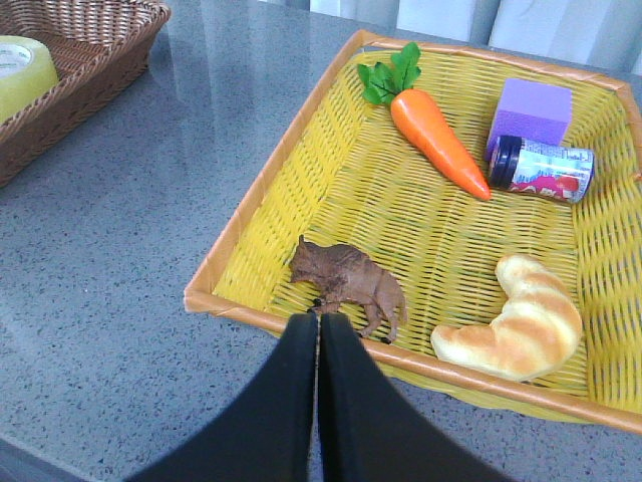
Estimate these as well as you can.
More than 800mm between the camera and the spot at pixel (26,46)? No.
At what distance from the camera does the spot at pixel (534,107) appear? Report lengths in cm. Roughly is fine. About 45cm.
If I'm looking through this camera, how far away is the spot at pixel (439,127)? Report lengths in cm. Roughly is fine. About 47cm.
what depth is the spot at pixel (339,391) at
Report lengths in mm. About 80mm.
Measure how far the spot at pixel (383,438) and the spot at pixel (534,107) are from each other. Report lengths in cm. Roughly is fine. About 45cm.
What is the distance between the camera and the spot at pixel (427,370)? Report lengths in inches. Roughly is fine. About 10in.
